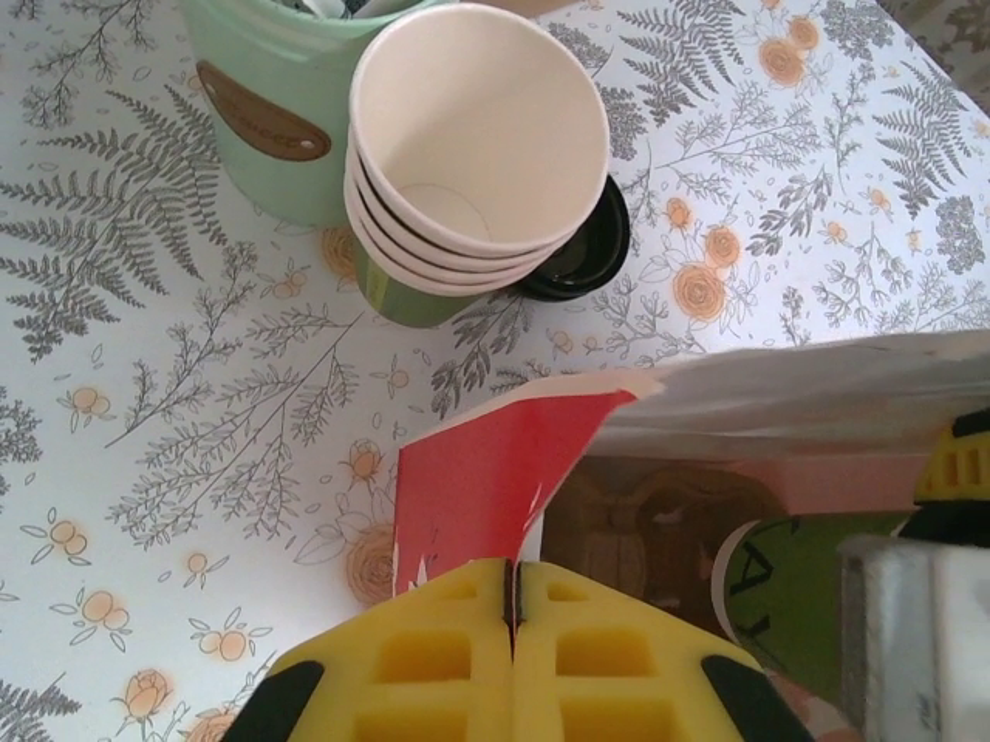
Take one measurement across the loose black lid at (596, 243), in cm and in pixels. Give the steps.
Physical size ~ 7.5 cm
Opposite edges: (548, 301), (627, 207)
Apparent size = sqrt((627 - 548)**2 + (301 - 207)**2) = 123 px
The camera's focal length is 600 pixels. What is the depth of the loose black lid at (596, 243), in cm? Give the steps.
Depth = focal length * physical size / apparent size = 600 * 7.5 / 123 = 36.6 cm
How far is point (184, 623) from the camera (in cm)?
27.8
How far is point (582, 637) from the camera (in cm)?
7.1
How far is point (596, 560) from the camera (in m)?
0.316
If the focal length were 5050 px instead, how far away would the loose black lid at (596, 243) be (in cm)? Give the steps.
Depth = focal length * physical size / apparent size = 5050 * 7.5 / 123 = 307.9 cm
